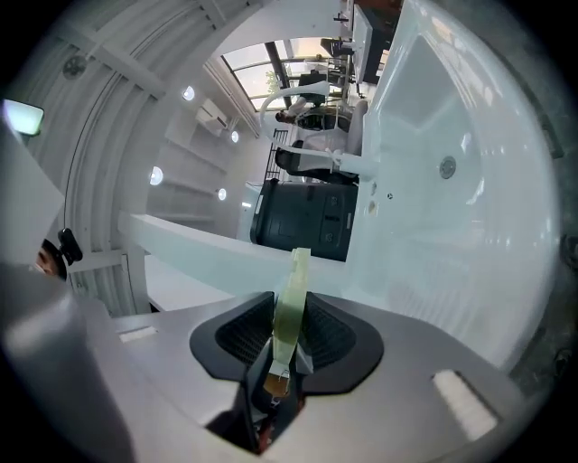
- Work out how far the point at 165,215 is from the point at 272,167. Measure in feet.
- Looks like 14.8 ft.
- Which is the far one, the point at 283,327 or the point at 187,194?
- The point at 187,194 is more distant.
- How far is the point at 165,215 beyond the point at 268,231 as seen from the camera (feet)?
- That's about 9.1 ft.
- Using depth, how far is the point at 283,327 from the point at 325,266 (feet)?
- It comes to 1.7 ft.
